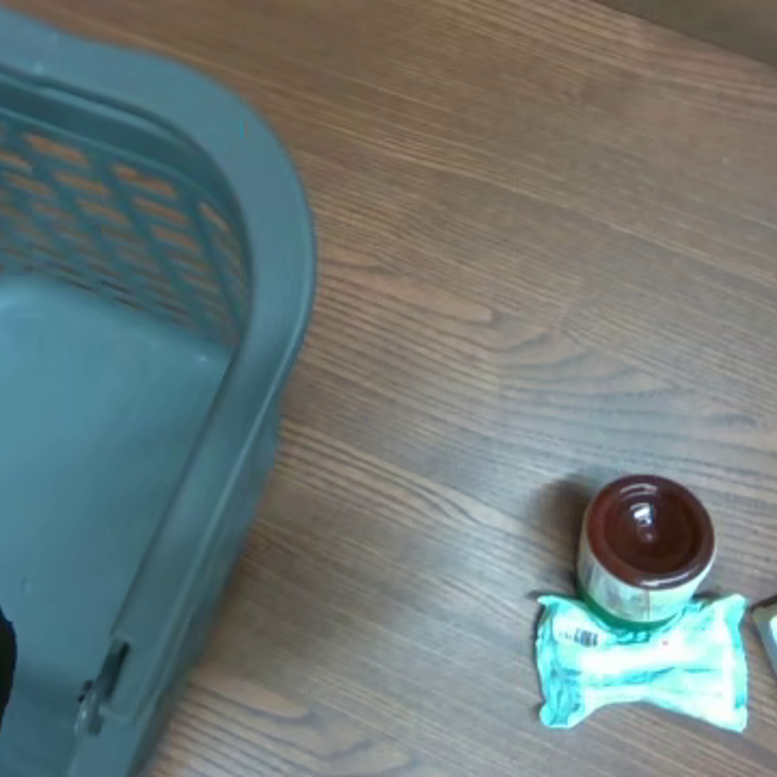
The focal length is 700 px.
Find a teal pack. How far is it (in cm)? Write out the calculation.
Pixel: (672, 665)
Endpoints: (538, 663), (745, 663)
Apparent size = 745 − 538 = 207 px
True size ≈ 11.9 cm
Distance from the camera = focal length × true size ÷ apparent size = 700 × 11.9 ÷ 207 = 40.2 cm
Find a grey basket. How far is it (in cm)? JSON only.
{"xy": [1, 249], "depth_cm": 41.7}
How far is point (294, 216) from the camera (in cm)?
19.9
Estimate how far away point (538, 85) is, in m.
0.51
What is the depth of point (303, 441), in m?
0.47
